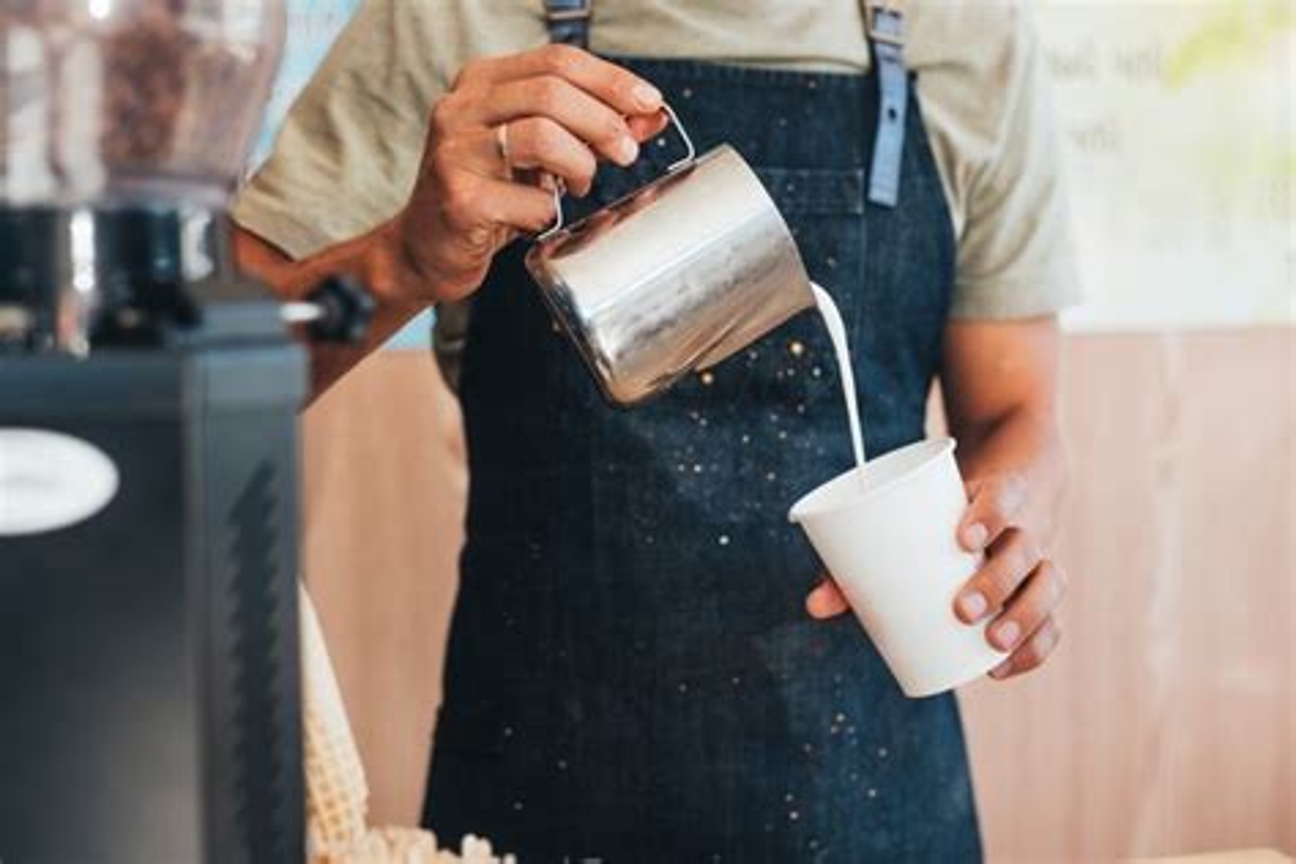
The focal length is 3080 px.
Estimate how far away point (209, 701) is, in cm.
103.3
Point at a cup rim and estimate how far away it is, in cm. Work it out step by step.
Location: (870, 493)
Edge pixels: (788, 518), (955, 441)
Apparent span = sqrt((955 - 788)^2 + (518 - 441)^2) = 184 px
True span: about 8.3 cm
Depth = focal length * true span / apparent span = 3080 * 8.3 / 184 = 138.9 cm
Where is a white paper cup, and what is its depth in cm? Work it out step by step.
Location: (903, 561)
Edge pixels: (870, 463), (944, 690)
Apparent span = sqrt((944 - 870)^2 + (690 - 463)^2) = 239 px
True span: about 10.8 cm
Depth = focal length * true span / apparent span = 3080 * 10.8 / 239 = 139.2 cm
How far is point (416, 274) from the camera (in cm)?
144.2
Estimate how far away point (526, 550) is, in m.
1.60
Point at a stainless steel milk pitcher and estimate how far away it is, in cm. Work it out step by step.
Location: (673, 274)
Edge pixels: (564, 329), (780, 217)
Apparent span = sqrt((780 - 564)^2 + (329 - 217)^2) = 243 px
True span: about 11.0 cm
Depth = focal length * true span / apparent span = 3080 * 11.0 / 243 = 139.4 cm
